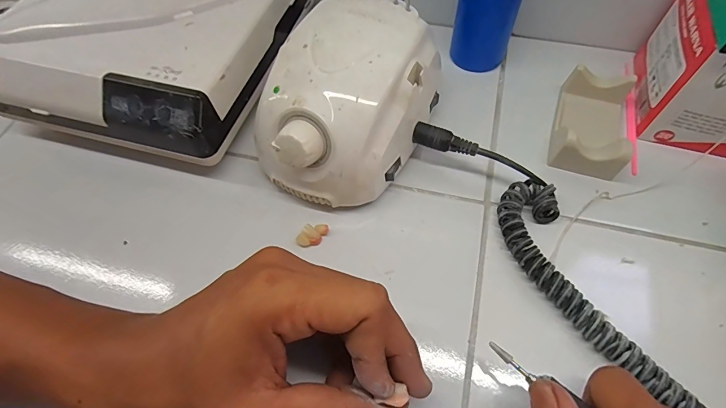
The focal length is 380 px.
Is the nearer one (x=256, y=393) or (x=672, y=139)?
(x=256, y=393)

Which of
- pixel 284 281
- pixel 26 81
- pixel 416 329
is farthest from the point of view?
pixel 26 81

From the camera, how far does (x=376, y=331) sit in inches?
6.82

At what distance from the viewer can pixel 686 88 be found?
245 millimetres

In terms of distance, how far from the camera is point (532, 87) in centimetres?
32.8

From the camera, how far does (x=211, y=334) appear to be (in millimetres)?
164

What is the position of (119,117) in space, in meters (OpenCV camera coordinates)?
(-0.165, -0.059, 0.263)

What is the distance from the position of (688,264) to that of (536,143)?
0.128 metres

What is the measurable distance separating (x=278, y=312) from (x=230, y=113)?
0.173m

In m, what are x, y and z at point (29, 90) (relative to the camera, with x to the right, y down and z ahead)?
(-0.227, -0.078, 0.266)

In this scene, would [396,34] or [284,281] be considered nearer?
[284,281]

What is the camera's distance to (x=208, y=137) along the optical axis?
0.264m

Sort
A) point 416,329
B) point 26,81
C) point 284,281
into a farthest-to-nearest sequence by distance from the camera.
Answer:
point 26,81 → point 416,329 → point 284,281

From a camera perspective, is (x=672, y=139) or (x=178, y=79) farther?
(x=672, y=139)

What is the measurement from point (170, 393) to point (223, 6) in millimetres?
265

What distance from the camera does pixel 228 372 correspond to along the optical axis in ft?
0.539

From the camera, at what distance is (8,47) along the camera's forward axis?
0.274 meters

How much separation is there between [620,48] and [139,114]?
1.286ft

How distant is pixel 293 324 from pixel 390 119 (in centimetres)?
13.9

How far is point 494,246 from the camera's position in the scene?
0.259 metres

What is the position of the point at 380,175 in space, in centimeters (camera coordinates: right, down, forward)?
(1.2, -2.0, 25.6)

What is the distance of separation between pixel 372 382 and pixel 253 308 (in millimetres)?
64

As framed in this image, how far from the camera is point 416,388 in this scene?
0.194m
